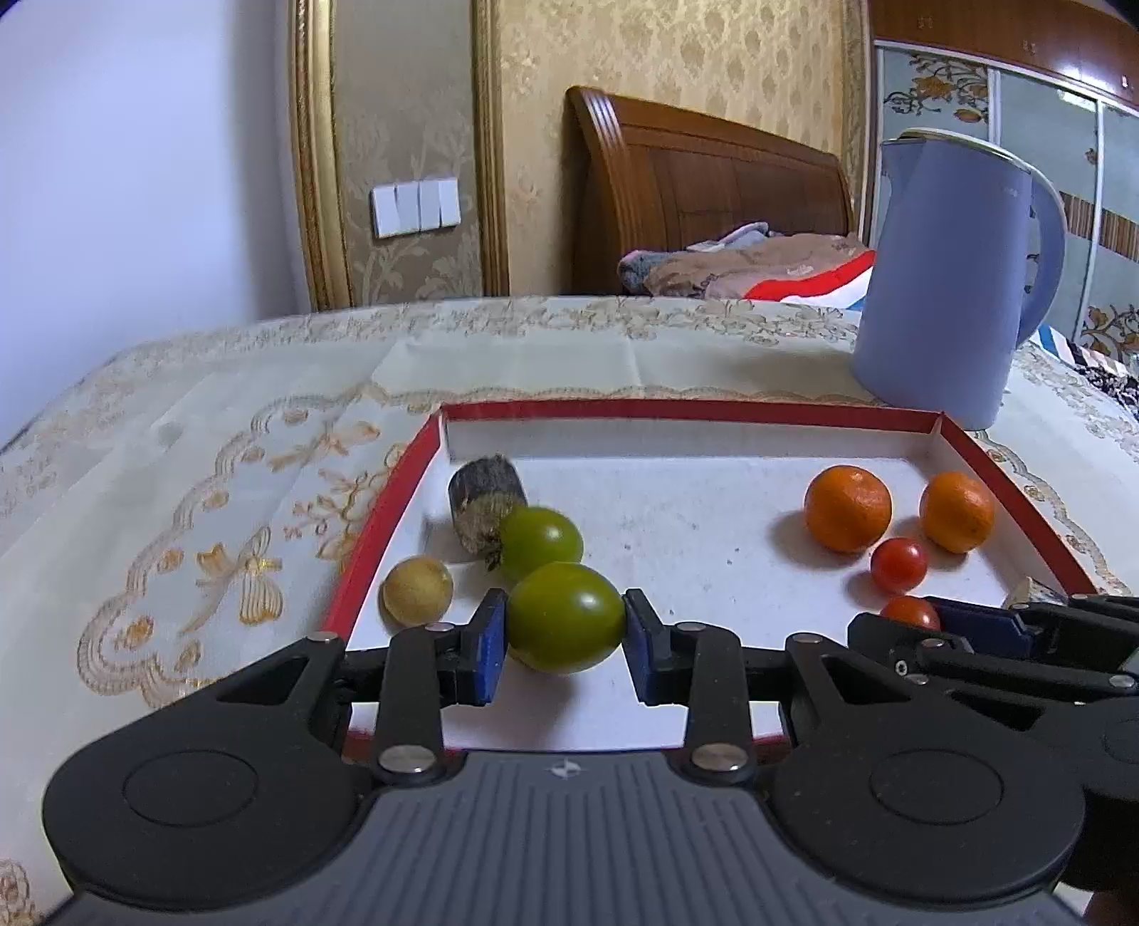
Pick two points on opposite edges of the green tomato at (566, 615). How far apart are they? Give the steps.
True size ≈ 3.1 cm
Edges: (566, 560), (566, 674)
Apparent size = 674 - 560 = 114 px
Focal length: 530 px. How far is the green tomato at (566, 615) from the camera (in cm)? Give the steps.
Distance from the camera = focal length * true size / apparent size = 530 * 3.1 / 114 = 14.4 cm
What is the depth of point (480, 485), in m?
0.225
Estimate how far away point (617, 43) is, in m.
1.022
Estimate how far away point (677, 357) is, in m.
0.437
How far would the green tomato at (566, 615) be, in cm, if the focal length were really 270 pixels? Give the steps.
Distance from the camera = focal length * true size / apparent size = 270 * 3.1 / 114 = 7.3 cm
